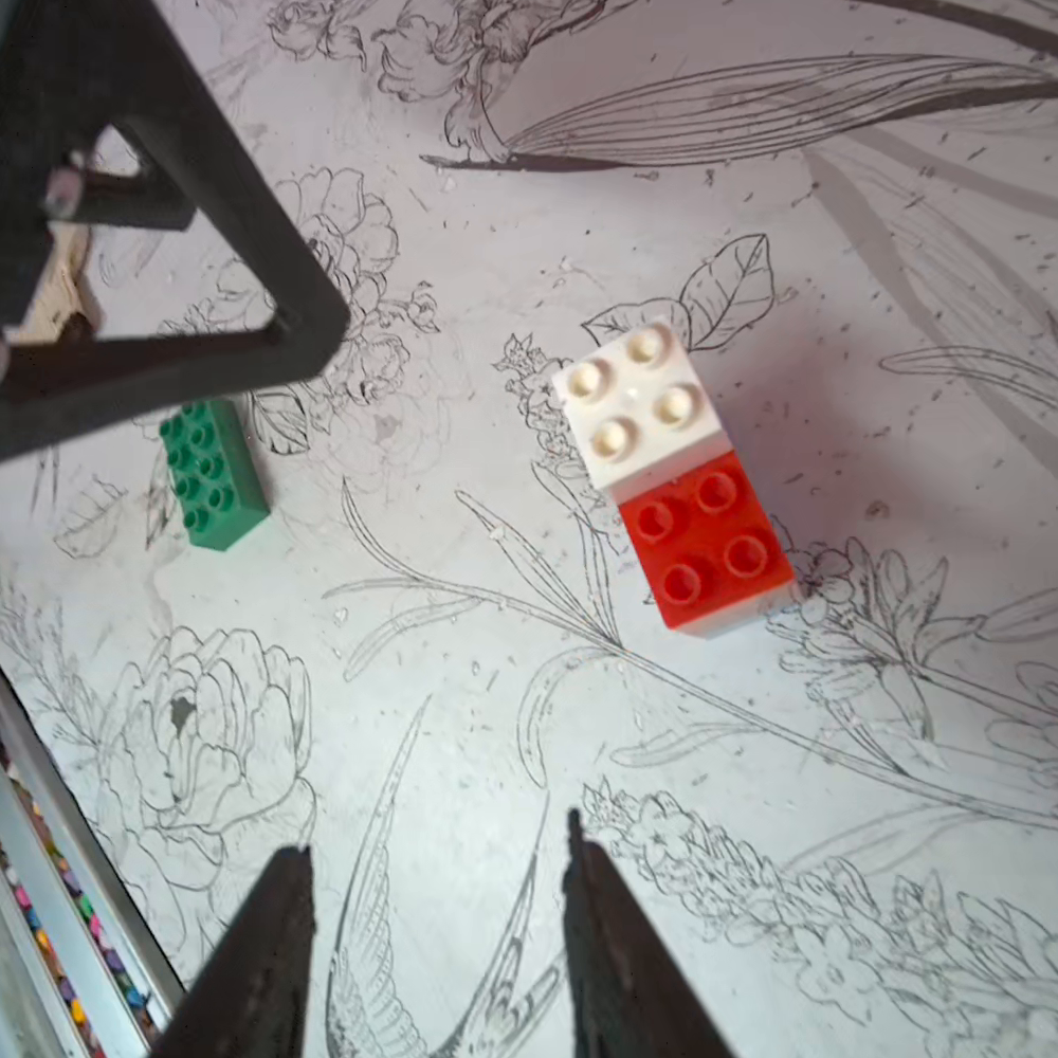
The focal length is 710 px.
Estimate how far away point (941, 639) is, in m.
0.20
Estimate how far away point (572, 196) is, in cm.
28.2
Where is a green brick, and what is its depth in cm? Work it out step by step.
Location: (214, 478)
Endpoints: (174, 488), (251, 462)
Apparent size = sqrt((251 - 174)^2 + (488 - 462)^2) = 81 px
Real size: about 3.7 cm
Distance from the camera = focal length * real size / apparent size = 710 * 3.7 / 81 = 32.4 cm
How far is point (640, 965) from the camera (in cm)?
7.2
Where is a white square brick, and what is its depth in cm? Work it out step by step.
Location: (637, 407)
Endpoints: (575, 442), (699, 382)
Apparent size = sqrt((699 - 575)^2 + (442 - 382)^2) = 138 px
Real size: about 3.1 cm
Distance from the camera = focal length * real size / apparent size = 710 * 3.1 / 138 = 15.9 cm
